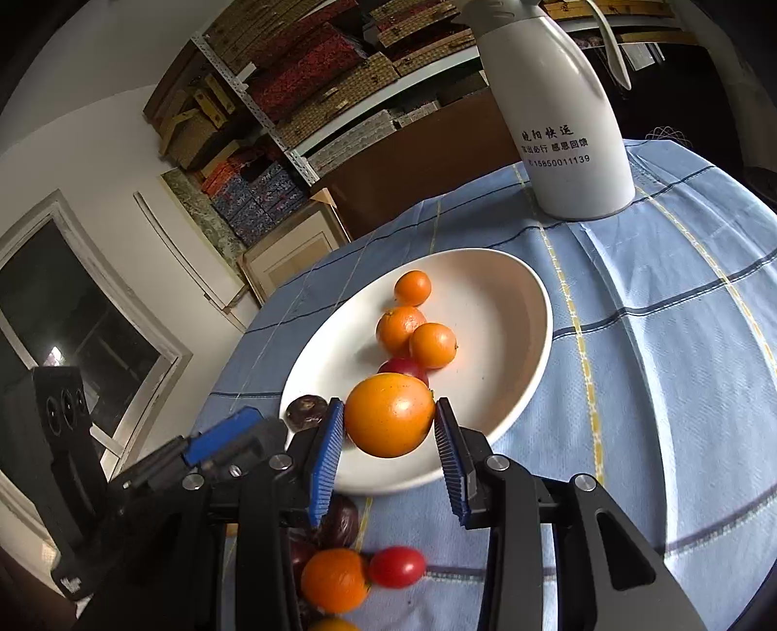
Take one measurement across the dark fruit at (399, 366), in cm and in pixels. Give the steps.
Physical span ≈ 3.3 cm
Opposite edges: (384, 362), (427, 375)
Apparent span = √((427 − 384)² + (375 − 362)²) = 45 px
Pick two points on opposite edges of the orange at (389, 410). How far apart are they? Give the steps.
Physical span ≈ 3.5 cm
Opposite edges: (389, 373), (389, 457)
Apparent span = 457 − 373 = 84 px
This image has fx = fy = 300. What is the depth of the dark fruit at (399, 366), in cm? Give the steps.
Distance = focal length × physical span ÷ apparent span = 300 × 3.3 ÷ 45 = 22.0 cm
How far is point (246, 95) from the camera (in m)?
0.83
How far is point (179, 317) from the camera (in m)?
1.16
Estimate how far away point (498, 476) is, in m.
0.07
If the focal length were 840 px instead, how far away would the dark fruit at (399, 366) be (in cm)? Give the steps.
Distance = focal length × physical span ÷ apparent span = 840 × 3.3 ÷ 45 = 61.6 cm
